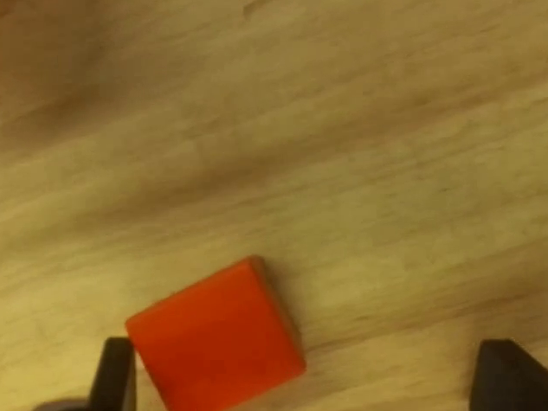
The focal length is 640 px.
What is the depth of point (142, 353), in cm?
15.5
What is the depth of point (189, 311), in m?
0.15
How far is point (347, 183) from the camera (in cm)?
16.3
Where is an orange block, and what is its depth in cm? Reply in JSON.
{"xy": [215, 338], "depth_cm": 15.3}
